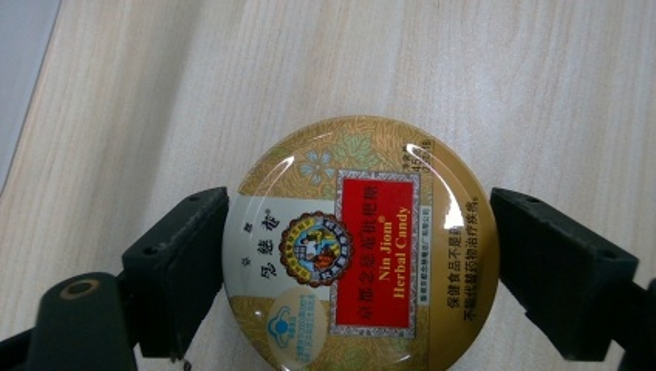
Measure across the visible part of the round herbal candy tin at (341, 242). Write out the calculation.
Physical size ≈ 6.1 cm
Edge pixels: (225, 242), (497, 242)
Size in the image = 497 - 225 = 272 px
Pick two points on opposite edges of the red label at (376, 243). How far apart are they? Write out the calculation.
Physical size ≈ 3.6 cm
Edge pixels: (373, 327), (380, 180)
Size in the image = sqrt((380 - 373)^2 + (327 - 180)^2) = 147 px
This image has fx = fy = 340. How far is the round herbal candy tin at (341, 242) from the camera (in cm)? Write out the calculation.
Distance = focal length * physical size / size in the image = 340 * 6.1 / 272 = 7.6 cm
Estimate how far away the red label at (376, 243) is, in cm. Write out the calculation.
Distance = focal length * physical size / size in the image = 340 * 3.6 / 147 = 8.3 cm
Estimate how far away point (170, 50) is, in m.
0.11
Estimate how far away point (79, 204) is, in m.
0.11
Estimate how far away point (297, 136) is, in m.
0.08
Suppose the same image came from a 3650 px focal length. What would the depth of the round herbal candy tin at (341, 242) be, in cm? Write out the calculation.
Distance = focal length * physical size / size in the image = 3650 * 6.1 / 272 = 81.9 cm
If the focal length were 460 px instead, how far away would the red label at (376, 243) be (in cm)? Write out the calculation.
Distance = focal length * physical size / size in the image = 460 * 3.6 / 147 = 11.3 cm
